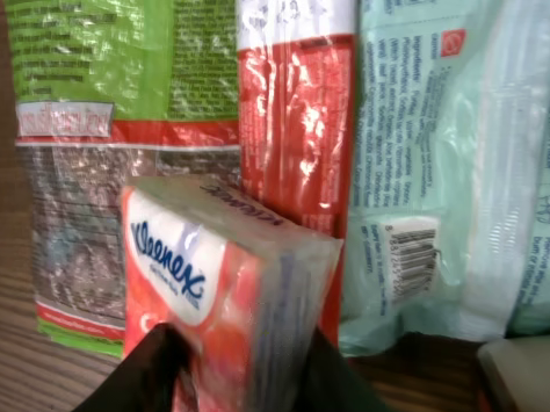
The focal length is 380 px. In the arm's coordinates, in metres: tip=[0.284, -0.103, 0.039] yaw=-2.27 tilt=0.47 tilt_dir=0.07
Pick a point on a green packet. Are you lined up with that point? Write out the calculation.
Green packet: at (457, 53)
Going straight down, the gripper lands at: (233, 342)
Error right in the image ≈ 0.047 m
Error up in the image ≈ 0.070 m
Image right, in the arm's axes = (cos(yaw), sin(yaw)) = (cos(-2.27), sin(-2.27)) = (-0.644, -0.765)
Image up, in the arm's axes = (-sin(yaw), cos(yaw)) = (0.765, -0.644)
Move = error right × image right + error up × image up = 0.047 × (-0.644, -0.765) + 0.070 × (0.765, -0.644) = (0.023, -0.081) m
Goal = tip + move = (0.284, -0.103) + (0.023, -0.081) = (0.307, -0.184) m
Distance to move = √(0.023² + (-0.081)²) = 0.084 m
Lined up (within 0.02 m)? 0.084 ≥ 0.02, so no
